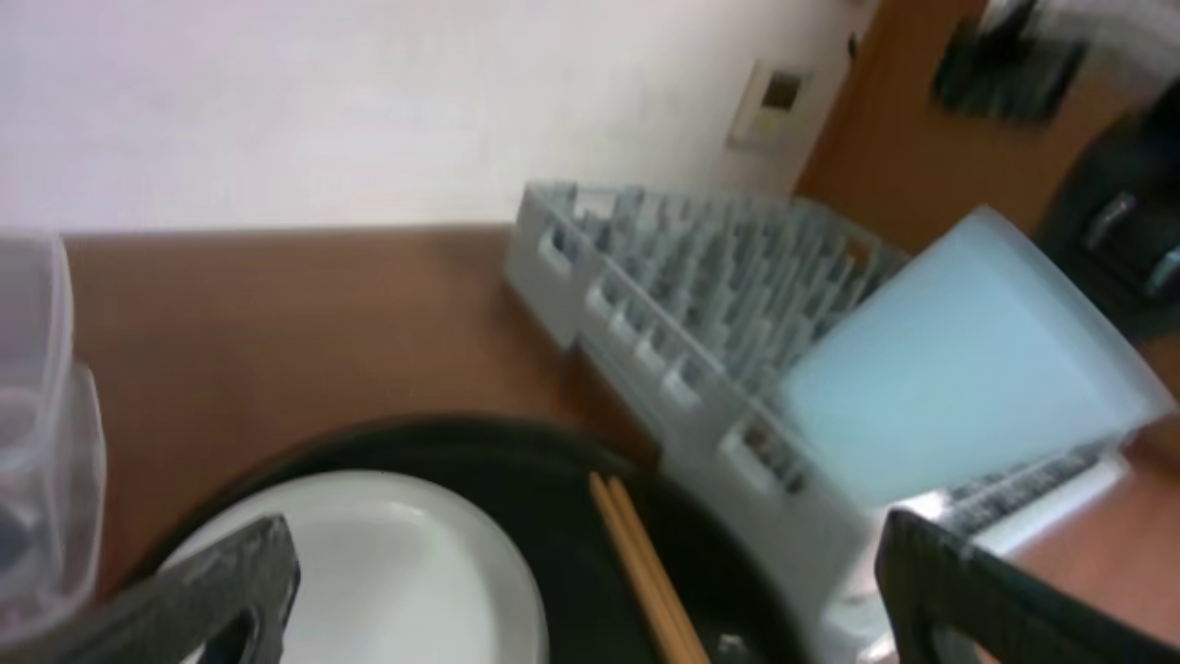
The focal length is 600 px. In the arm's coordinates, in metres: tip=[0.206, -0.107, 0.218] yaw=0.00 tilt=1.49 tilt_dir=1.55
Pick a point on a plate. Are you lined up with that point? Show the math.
Plate: pixel (419, 592)
Where the gripper would land, going straight down: below the picture
Offset right in the picture ≈ -0.036 m
Offset up in the picture ≈ 0.143 m
Picture right, in the arm's axes = (cos(yaw), sin(yaw)) = (cos(0.00), sin(0.00)) = (1.000, 0.000)
Picture up, in the arm's axes = (-sin(yaw), cos(yaw)) = (0.000, 1.000)
Move = offset right * picture right + offset up * picture up = -0.036 * (1.000, 0.000) + 0.143 * (0.000, 1.000) = (-0.036, 0.143) m
Goal = tip + move = (0.206, -0.107) + (-0.036, 0.143) = (0.170, 0.036) m
Distance to move = sqrt((-0.036)^2 + 0.143^2) = 0.147 m
Lined up (within 0.02 m)? 0.147 >= 0.02, so no
